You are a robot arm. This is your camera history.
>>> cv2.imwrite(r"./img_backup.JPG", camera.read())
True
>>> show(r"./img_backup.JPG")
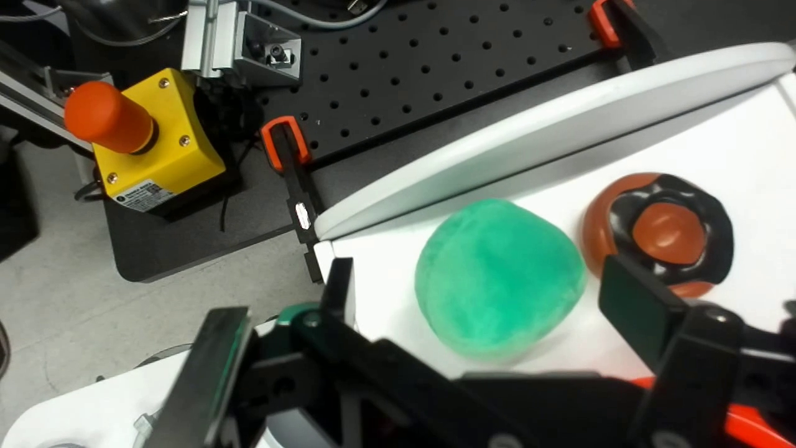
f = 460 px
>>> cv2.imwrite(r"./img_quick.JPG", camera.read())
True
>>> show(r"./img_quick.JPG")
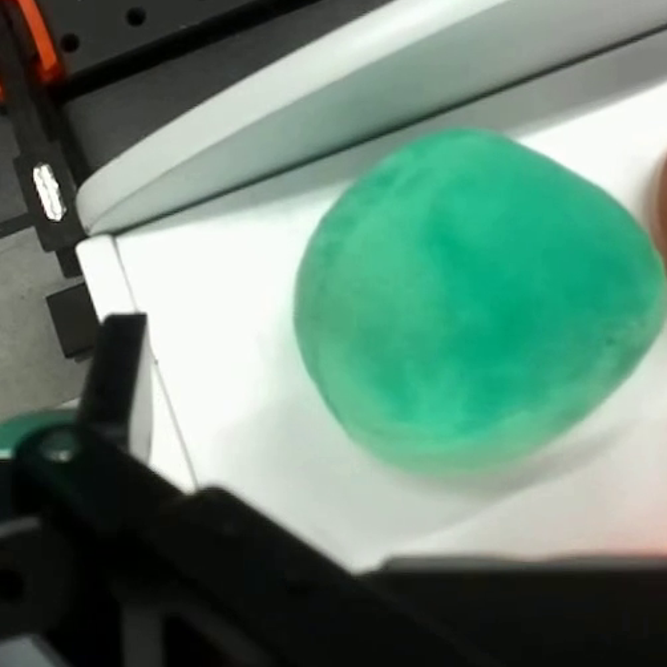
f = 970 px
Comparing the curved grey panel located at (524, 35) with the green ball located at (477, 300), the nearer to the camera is the green ball.
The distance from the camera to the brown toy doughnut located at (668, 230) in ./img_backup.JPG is 19.5 centimetres.
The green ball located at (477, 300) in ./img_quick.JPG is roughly 6.3 centimetres across.
